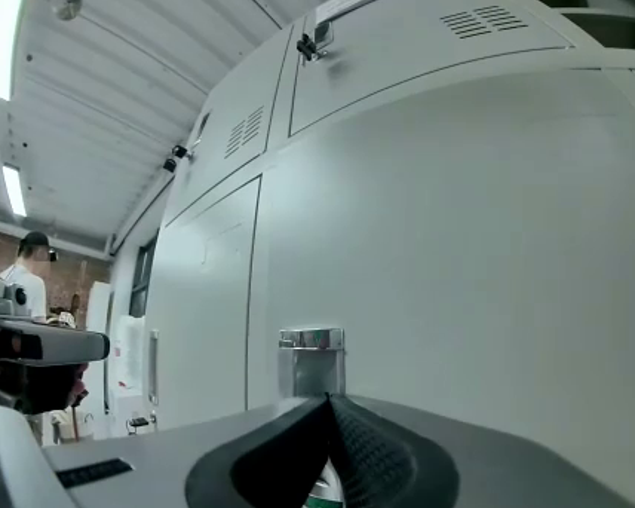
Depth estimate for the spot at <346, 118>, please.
17.3cm

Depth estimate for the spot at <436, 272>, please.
10.0cm

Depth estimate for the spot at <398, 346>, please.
9.9cm

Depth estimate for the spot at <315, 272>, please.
14.3cm

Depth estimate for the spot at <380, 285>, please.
11.5cm

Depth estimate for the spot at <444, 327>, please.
9.0cm

